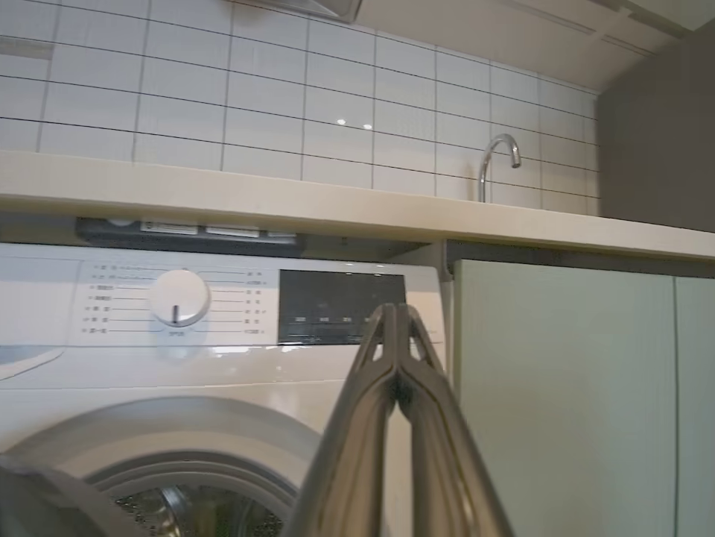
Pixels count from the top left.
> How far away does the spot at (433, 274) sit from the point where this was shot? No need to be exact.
I'd estimate 42 cm.
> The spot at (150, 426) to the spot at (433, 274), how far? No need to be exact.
It's about 32 cm.
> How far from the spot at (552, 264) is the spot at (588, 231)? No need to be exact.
Around 6 cm, point to point.
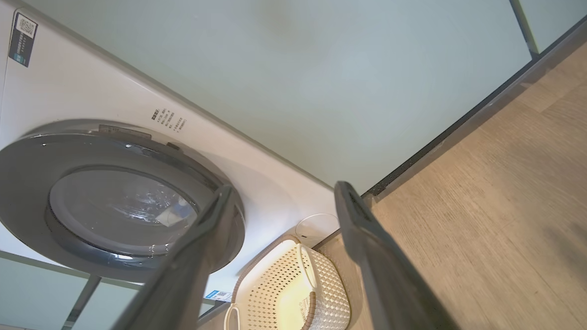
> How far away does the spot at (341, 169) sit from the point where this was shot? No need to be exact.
I'd estimate 50 cm.
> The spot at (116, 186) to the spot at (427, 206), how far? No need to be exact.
It's about 65 cm.
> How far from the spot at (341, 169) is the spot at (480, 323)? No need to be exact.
Around 33 cm, point to point.
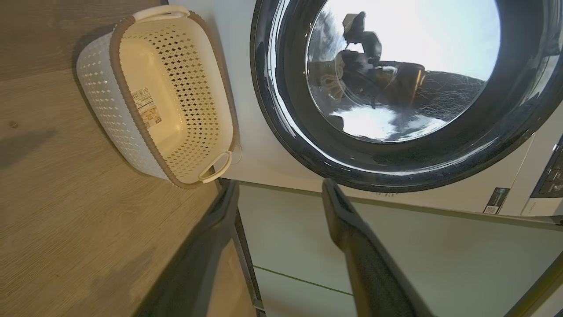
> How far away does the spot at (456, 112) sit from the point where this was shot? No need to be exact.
I'd estimate 35 cm.
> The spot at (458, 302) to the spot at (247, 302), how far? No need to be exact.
It's about 84 cm.
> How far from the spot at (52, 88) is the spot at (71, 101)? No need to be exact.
Around 3 cm, point to point.
